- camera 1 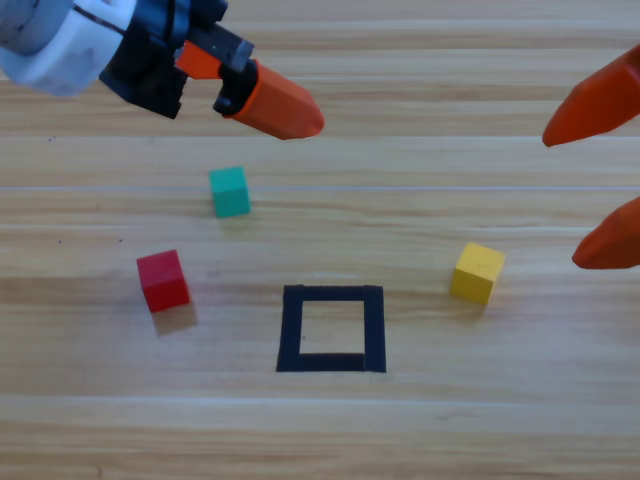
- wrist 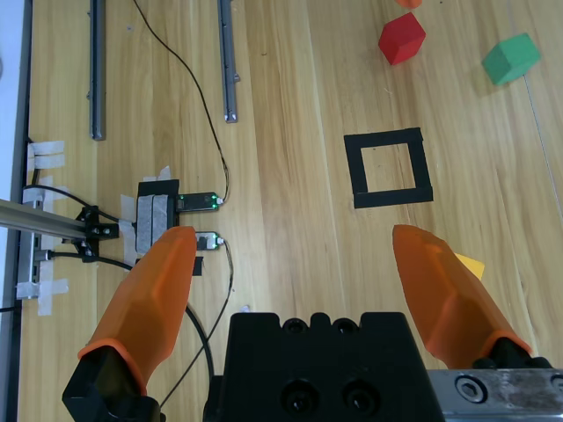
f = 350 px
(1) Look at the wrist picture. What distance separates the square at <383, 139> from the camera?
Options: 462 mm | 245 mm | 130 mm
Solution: 462 mm
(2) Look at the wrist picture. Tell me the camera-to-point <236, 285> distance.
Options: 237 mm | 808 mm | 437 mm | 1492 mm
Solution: 437 mm
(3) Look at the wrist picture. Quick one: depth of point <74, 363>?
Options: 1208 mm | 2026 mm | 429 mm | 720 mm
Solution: 429 mm
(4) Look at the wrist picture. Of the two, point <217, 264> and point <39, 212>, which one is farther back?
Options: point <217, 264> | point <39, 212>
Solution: point <217, 264>
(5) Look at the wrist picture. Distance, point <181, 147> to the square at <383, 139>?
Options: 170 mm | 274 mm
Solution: 274 mm
